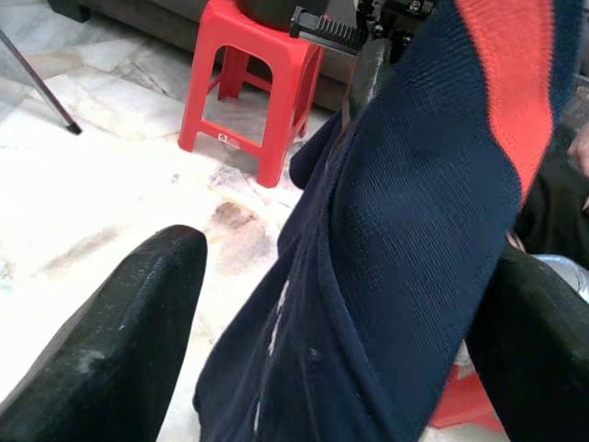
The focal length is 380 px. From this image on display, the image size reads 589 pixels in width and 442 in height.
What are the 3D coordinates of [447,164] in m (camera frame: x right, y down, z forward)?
(0.027, -0.010, 0.068)

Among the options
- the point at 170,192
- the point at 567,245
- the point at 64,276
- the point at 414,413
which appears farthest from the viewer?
the point at 170,192

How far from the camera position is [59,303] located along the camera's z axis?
0.788 metres

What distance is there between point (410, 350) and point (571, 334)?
0.085 ft

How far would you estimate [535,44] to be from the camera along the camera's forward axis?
0.069 meters

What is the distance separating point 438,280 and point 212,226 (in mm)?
981

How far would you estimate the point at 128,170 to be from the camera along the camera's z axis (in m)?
1.028

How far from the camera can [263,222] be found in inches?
42.31

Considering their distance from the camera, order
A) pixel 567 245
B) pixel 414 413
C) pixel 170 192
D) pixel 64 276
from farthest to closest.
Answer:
pixel 170 192 > pixel 64 276 > pixel 567 245 > pixel 414 413

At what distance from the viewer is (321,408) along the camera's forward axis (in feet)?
0.225

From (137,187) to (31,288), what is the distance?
34.9 cm

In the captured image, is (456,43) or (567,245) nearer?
(456,43)

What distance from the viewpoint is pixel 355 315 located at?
6.8 centimetres

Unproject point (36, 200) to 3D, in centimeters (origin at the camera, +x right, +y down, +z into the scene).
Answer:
(-65.0, -4.9, 90.4)

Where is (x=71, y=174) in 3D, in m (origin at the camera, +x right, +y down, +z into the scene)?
(-0.604, -0.121, 0.969)

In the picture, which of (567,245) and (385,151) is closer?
(385,151)

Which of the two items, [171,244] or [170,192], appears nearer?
[171,244]

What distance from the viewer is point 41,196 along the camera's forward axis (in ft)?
2.997

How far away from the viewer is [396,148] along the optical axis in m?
0.069

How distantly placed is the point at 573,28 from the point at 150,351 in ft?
0.323

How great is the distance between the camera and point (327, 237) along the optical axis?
7.3cm

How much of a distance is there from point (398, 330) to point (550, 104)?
0.053 metres
